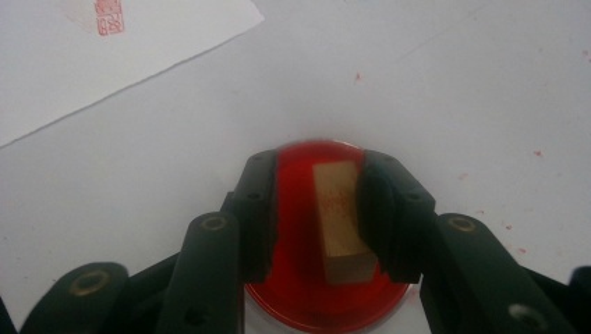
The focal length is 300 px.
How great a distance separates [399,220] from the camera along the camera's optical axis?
0.075 m

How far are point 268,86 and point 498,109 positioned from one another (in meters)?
0.125

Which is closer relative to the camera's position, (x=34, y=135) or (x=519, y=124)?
(x=34, y=135)

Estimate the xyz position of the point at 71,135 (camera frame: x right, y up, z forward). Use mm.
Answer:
(-103, 14, 139)

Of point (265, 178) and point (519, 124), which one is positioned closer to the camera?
point (265, 178)

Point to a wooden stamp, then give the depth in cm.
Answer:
(339, 223), 9.2 cm

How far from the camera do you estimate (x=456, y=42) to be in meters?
0.176

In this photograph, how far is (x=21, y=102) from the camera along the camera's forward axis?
142 mm

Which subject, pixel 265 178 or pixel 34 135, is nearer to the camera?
pixel 265 178

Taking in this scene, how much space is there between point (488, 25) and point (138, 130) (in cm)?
20.7

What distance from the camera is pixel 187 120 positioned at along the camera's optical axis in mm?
146

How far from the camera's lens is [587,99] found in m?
0.171

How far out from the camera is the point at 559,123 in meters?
0.164

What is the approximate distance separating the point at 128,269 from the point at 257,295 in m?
0.056

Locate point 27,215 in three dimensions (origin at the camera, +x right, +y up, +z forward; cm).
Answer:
(-11.3, -2.0, 12.7)

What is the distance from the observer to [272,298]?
0.366ft

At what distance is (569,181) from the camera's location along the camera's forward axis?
0.504 ft
